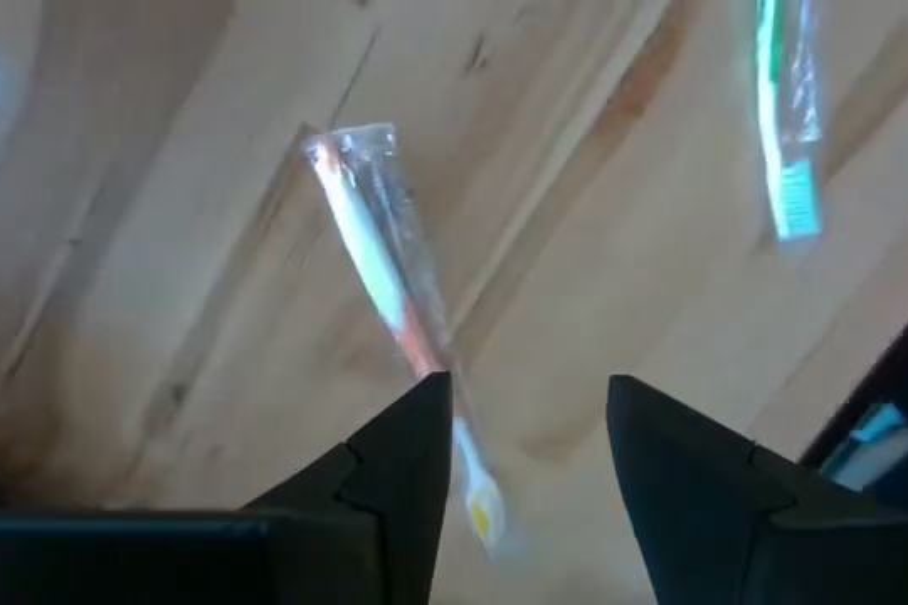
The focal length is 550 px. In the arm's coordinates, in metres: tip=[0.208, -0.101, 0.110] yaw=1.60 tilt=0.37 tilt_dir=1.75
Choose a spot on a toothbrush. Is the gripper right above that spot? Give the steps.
Toothbrush: at (377, 268)
Spot straight below the gripper: (404, 283)
Offset right in the image ≈ -0.010 m
Offset up in the image ≈ 0.007 m
Image right, in the arm's axes = (cos(yaw), sin(yaw)) = (cos(1.60), sin(1.60)) = (-0.029, 1.000)
Image up, in the arm's axes = (-sin(yaw), cos(yaw)) = (-1.000, -0.029)
Move = offset right × image right + offset up × image up = -0.010 × (-0.029, 1.000) + 0.007 × (-1.000, -0.029) = (-0.007, -0.010) m
New position = tip + move = (0.208, -0.101) + (-0.007, -0.010) = (0.201, -0.111) m
Length of the move = √((-0.007)² + (-0.010)²) = 0.012 m
Lined up (within 0.02 m)? 0.012 < 0.02, so yes
